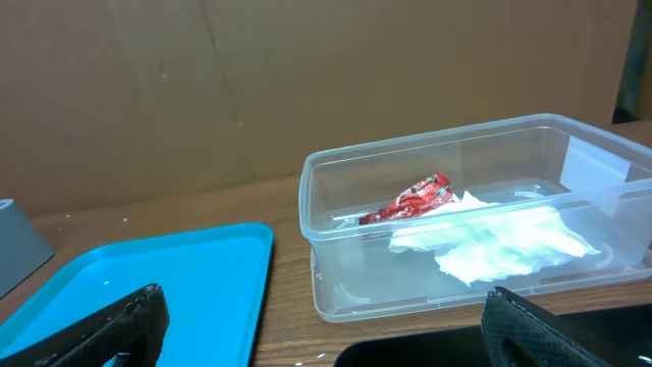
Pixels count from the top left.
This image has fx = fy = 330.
gripper has to go left to reach the red wrapper at column 429, row 194? Answer: no
distance camera the red wrapper at column 429, row 194
Measure in mm. Answer: 413 mm
